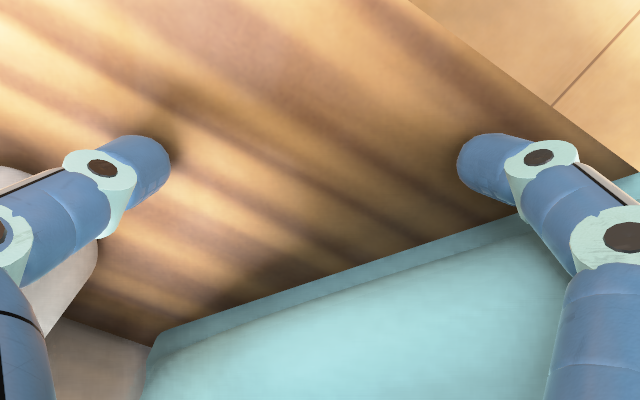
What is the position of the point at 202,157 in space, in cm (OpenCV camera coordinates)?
(-3.8, -1.4, 12.6)

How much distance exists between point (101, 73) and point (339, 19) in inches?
2.76

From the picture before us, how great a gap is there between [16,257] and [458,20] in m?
0.885

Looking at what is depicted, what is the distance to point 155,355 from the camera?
6.15 inches

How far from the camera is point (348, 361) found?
88 millimetres

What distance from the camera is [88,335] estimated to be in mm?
163

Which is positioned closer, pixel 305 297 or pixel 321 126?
pixel 321 126

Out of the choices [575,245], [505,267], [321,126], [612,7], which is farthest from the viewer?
[612,7]

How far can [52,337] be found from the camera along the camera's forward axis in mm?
155

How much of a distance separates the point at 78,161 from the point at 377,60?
0.082 metres

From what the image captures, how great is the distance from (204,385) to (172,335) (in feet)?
0.218

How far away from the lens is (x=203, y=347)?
0.125 metres

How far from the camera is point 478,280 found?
0.093 meters

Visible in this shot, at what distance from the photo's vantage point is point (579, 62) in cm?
83.7

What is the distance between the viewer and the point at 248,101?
117 millimetres

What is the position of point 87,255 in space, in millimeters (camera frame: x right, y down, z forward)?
(-80, 19, 133)

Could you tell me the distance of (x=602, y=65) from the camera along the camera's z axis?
84.1 centimetres

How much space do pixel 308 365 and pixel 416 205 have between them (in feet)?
0.225

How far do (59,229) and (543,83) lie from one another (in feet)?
3.254

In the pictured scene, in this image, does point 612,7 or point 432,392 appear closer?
point 432,392

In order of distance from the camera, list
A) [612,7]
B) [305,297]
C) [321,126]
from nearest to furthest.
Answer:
[321,126] < [305,297] < [612,7]

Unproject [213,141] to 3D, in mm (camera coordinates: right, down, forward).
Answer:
(-34, -19, 123)
